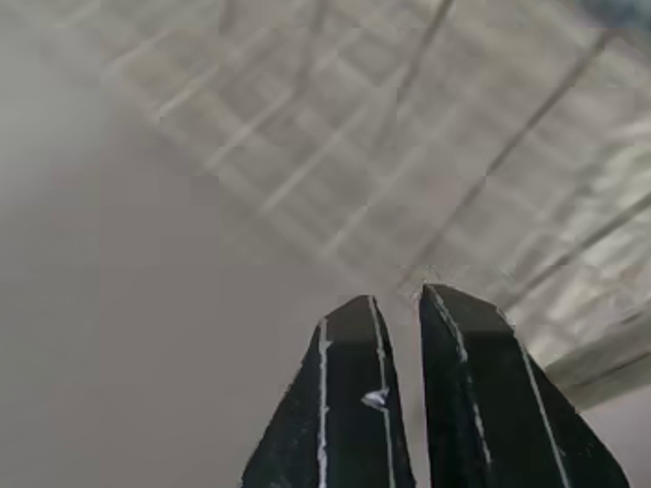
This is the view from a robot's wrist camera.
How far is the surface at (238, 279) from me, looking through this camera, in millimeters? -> 145 millimeters
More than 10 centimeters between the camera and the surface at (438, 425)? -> no
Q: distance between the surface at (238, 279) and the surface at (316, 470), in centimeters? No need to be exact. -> 9 centimeters
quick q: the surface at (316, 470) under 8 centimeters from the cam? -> yes
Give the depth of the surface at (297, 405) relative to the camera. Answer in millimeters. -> 71 millimeters
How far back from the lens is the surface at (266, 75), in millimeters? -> 173 millimeters
